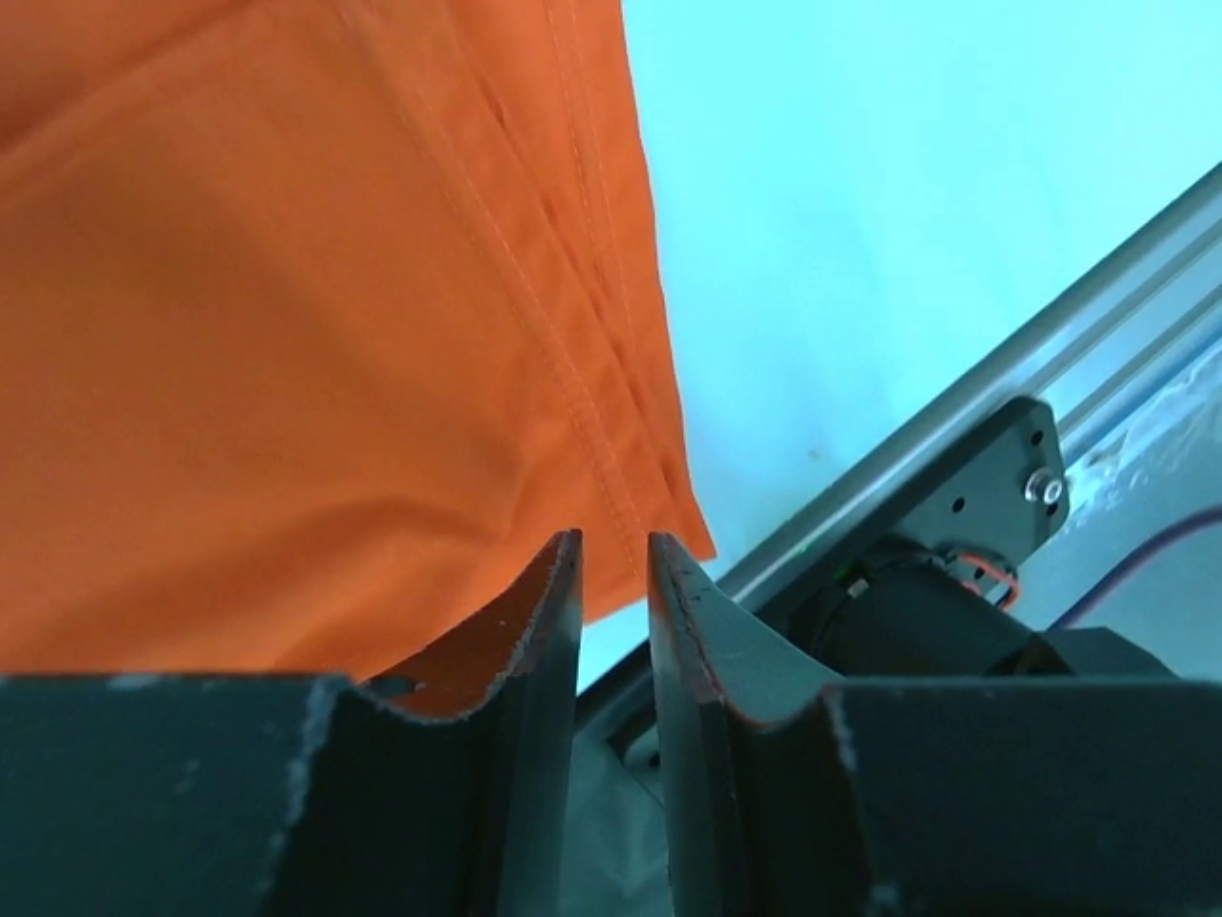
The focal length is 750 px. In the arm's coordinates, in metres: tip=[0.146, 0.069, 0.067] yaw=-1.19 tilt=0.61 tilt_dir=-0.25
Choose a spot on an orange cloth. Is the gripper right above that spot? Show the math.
Orange cloth: at (287, 325)
Where the gripper would land: (537, 454)
Offset right in the picture ≈ -0.054 m
Offset up in the picture ≈ 0.039 m
Picture right, in the arm's axes = (cos(yaw), sin(yaw)) = (cos(-1.19), sin(-1.19)) = (0.372, -0.928)
Picture up, in the arm's axes = (-sin(yaw), cos(yaw)) = (0.928, 0.372)
Move = offset right · picture right + offset up · picture up = -0.054 · (0.372, -0.928) + 0.039 · (0.928, 0.372) = (0.016, 0.065) m
Target = tip + move = (0.146, 0.069) + (0.016, 0.065) = (0.162, 0.134) m
Distance to move = √(0.016² + 0.065²) = 0.067 m
Lined up (within 0.02 m)? 0.067 ≥ 0.02, so no
